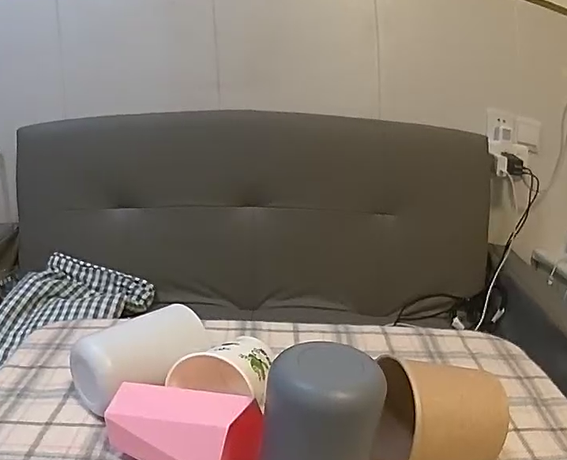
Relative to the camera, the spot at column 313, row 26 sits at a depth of one thousand one hundred fifty-six millimetres.
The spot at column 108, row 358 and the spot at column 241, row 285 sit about seven hundred ninety-one millimetres from each other.
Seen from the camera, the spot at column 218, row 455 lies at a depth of two hundred fifty-five millimetres.
